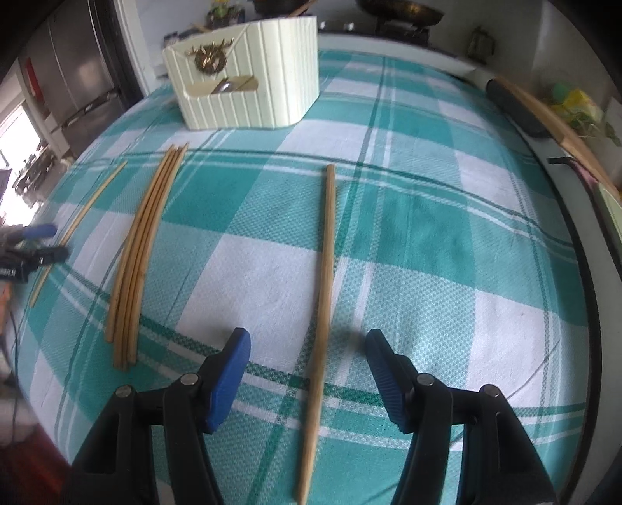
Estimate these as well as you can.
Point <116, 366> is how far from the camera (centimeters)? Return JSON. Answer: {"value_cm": 11.0}
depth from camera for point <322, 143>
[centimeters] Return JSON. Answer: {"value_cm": 20.9}
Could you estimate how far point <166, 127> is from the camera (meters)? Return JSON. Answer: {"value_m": 0.268}
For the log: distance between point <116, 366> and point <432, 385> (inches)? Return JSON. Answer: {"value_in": 7.0}
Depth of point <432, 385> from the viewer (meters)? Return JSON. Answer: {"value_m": 0.069}
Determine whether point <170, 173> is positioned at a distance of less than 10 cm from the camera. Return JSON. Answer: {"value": false}
